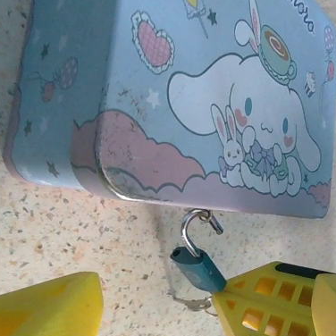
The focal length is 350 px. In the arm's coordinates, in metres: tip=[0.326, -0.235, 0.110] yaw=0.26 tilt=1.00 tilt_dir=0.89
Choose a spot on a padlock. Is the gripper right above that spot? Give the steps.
Padlock: pixel (195, 268)
Where the gripper would land: (36, 245)
Gap right in the image ≈ 0.065 m
Gap up in the image ≈ -0.016 m
Image right, in the arm's axes = (cos(yaw), sin(yaw)) = (cos(0.26), sin(0.26)) = (0.966, 0.257)
Image up, in the arm's axes = (-sin(yaw), cos(yaw)) = (-0.257, 0.966)
Move = gap right × image right + gap up × image up = 0.065 × (0.966, 0.257) + (-0.016) × (-0.257, 0.966) = (0.067, 0.001) m
Goal = tip + move = (0.326, -0.235) + (0.067, 0.001) = (0.393, -0.234) m
Distance to move = √(0.067² + 0.001²) = 0.067 m
Lined up (within 0.02 m)? 0.067 ≥ 0.02, so no
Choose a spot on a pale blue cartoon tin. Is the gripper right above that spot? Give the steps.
Pale blue cartoon tin: pixel (211, 83)
Where the gripper would land: (36, 245)
Gap right in the image ≈ 0.031 m
Gap up in the image ≈ 0.067 m
Image right, in the arm's axes = (cos(yaw), sin(yaw)) = (cos(0.26), sin(0.26)) = (0.966, 0.257)
Image up, in the arm's axes = (-sin(yaw), cos(yaw)) = (-0.257, 0.966)
Move = gap right × image right + gap up × image up = 0.031 × (0.966, 0.257) + 0.067 × (-0.257, 0.966) = (0.013, 0.073) m
Goal = tip + move = (0.326, -0.235) + (0.013, 0.073) = (0.339, -0.162) m
Distance to move = √(0.013² + 0.073²) = 0.074 m
Lined up (within 0.02 m)? 0.074 ≥ 0.02, so no
